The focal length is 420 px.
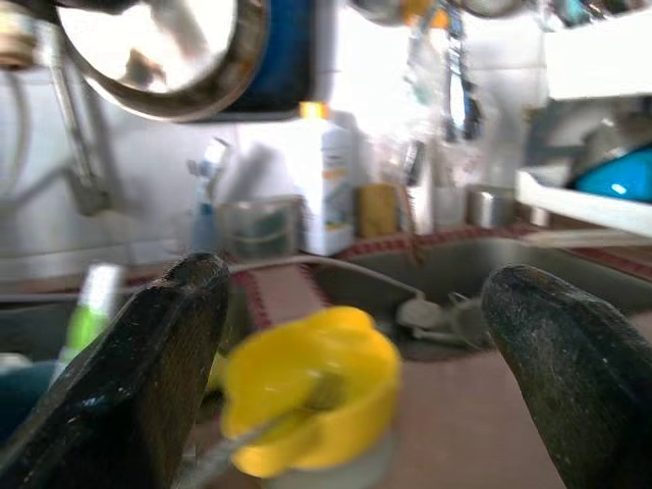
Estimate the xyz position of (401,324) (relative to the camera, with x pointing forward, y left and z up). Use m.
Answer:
(0.689, -0.120, -0.140)

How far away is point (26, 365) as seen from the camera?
206 mm

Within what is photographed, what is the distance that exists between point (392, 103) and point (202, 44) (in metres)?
0.301

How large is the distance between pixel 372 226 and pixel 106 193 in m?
0.423

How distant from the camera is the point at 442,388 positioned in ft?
1.055

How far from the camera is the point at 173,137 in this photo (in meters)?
0.617

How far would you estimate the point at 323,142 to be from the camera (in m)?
0.583

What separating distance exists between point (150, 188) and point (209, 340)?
23.70 inches

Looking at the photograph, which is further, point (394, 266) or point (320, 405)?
point (394, 266)

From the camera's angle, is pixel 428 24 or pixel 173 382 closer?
pixel 173 382

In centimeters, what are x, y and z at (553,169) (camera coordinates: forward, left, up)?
(74.9, -40.9, 13.1)

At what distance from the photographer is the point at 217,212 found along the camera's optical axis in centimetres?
59.3

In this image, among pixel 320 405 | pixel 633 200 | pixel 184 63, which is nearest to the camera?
pixel 320 405

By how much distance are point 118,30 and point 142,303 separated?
1.852 feet

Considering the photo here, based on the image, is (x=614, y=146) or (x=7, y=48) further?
(x=614, y=146)

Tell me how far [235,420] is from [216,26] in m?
0.476

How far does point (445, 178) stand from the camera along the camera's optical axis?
0.699 m

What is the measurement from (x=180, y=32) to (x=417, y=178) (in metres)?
0.403

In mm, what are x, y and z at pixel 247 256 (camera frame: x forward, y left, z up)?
(584, 119, -21)

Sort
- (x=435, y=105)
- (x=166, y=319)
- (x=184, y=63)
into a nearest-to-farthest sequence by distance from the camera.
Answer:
1. (x=166, y=319)
2. (x=184, y=63)
3. (x=435, y=105)

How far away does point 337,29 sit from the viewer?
0.644 metres

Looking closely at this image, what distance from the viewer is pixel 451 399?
12.14 inches

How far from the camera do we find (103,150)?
0.592 meters
